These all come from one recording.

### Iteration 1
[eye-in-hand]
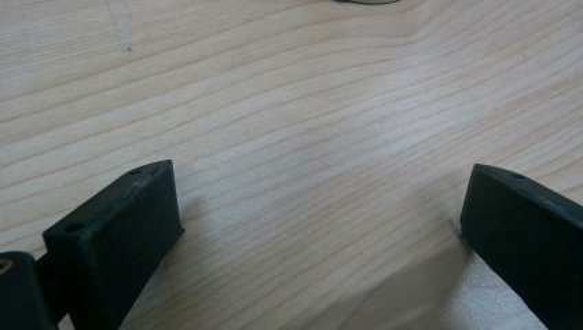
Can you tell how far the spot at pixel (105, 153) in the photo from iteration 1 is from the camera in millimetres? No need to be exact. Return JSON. {"value_mm": 110}

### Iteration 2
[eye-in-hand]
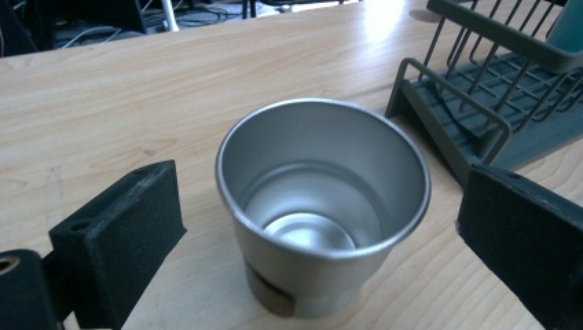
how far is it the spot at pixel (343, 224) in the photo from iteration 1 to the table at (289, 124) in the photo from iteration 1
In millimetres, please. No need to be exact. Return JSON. {"value_mm": 43}

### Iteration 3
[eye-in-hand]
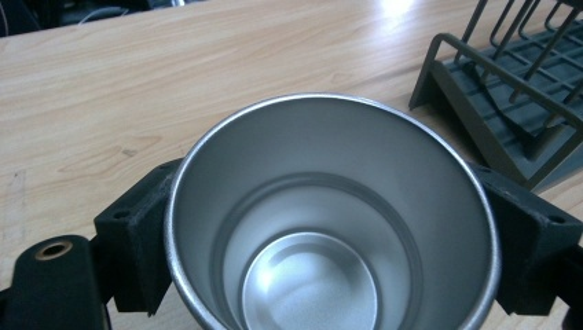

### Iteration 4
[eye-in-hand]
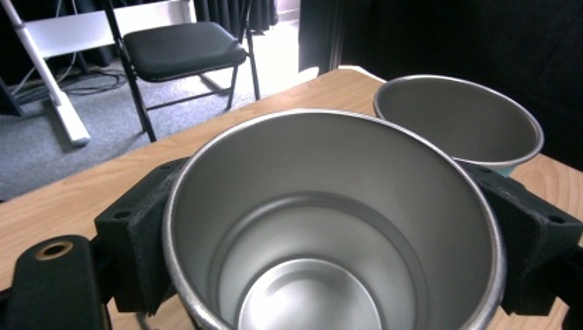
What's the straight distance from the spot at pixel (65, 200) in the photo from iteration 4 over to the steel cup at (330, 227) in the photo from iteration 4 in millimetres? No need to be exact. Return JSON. {"value_mm": 318}

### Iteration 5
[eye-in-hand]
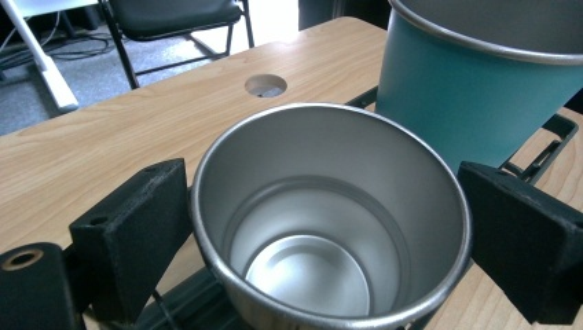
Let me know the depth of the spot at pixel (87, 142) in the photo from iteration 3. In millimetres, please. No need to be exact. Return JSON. {"value_mm": 199}
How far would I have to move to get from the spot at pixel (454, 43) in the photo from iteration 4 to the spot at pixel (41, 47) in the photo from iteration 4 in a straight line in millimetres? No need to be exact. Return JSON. {"value_mm": 1762}
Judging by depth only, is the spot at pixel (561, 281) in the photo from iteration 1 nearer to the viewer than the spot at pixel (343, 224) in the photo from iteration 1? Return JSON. {"value": true}
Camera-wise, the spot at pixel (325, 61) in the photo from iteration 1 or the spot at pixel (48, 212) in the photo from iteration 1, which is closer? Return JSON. {"value": "spot at pixel (48, 212) in the photo from iteration 1"}
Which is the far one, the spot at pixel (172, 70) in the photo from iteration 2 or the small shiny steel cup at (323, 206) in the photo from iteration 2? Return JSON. {"value": "spot at pixel (172, 70) in the photo from iteration 2"}
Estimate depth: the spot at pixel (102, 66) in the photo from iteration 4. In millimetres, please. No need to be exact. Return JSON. {"value_mm": 1767}
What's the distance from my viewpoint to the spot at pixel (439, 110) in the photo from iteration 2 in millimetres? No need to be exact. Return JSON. {"value_mm": 222}
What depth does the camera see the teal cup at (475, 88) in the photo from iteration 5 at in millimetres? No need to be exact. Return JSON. {"value_mm": 101}
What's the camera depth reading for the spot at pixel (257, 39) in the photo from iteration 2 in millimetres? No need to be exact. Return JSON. {"value_mm": 359}
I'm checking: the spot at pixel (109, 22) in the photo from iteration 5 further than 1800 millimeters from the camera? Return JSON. {"value": false}
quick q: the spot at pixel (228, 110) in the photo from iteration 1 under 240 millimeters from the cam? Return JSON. {"value": true}
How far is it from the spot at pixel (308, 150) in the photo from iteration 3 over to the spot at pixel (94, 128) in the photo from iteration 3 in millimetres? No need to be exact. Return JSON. {"value_mm": 183}
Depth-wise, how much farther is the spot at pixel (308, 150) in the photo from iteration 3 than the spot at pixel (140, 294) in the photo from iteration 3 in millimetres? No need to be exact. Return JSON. {"value_mm": 25}
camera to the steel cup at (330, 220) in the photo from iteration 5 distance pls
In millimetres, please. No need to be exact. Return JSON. {"value_mm": 120}
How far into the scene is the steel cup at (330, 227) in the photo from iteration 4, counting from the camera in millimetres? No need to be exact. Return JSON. {"value_mm": 108}
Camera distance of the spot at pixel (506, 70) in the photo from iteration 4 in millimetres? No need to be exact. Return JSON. {"value_mm": 1009}
